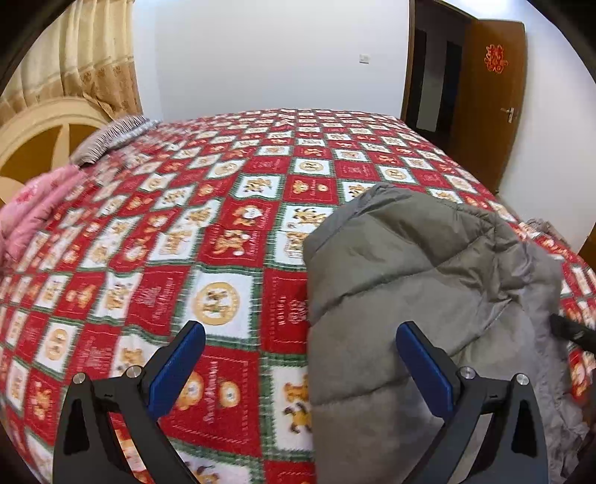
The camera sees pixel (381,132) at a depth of 0.725 m.
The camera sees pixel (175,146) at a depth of 0.651 m.
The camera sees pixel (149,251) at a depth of 0.274 m.
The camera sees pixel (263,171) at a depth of 0.439 m.
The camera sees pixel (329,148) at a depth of 0.554 m.
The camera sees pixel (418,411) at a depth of 0.083 m.
